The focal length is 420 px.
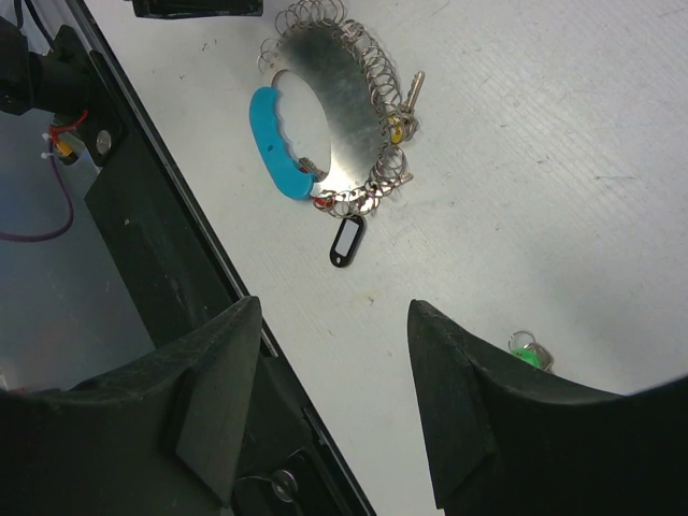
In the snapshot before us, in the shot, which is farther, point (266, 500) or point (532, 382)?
point (266, 500)

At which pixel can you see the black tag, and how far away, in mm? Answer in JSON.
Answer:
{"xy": [345, 239], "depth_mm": 359}

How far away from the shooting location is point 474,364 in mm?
87

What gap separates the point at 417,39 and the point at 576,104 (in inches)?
5.02

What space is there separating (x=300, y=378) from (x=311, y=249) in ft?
0.394

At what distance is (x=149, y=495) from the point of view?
2.67 inches

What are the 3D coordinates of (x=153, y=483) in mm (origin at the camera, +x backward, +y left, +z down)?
(-66, 30, 36)

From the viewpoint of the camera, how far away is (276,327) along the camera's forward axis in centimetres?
40.2

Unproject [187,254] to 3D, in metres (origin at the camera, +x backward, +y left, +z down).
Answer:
(-0.460, 0.168, -0.003)

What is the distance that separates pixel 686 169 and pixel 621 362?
0.403 ft

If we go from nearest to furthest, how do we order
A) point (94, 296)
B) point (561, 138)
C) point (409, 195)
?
point (561, 138) → point (409, 195) → point (94, 296)

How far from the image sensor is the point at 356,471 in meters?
0.365

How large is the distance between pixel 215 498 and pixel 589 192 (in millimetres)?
274

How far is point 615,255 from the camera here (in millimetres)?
265

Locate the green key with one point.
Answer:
(526, 353)

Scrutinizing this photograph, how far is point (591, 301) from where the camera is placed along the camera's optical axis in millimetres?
272

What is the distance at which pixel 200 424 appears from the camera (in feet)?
0.285

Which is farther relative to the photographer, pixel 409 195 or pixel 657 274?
pixel 409 195

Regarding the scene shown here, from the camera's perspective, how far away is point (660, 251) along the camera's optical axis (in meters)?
0.253
